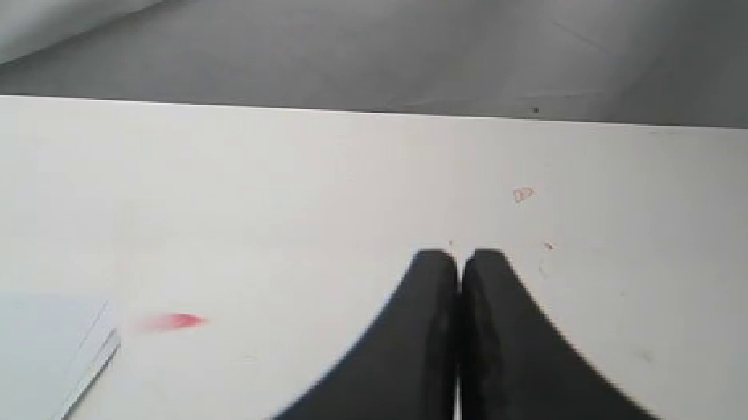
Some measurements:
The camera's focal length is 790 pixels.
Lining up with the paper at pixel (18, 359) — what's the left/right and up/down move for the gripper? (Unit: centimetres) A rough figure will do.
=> 21 left, 17 down
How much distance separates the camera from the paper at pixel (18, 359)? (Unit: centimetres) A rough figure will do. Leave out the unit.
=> 40
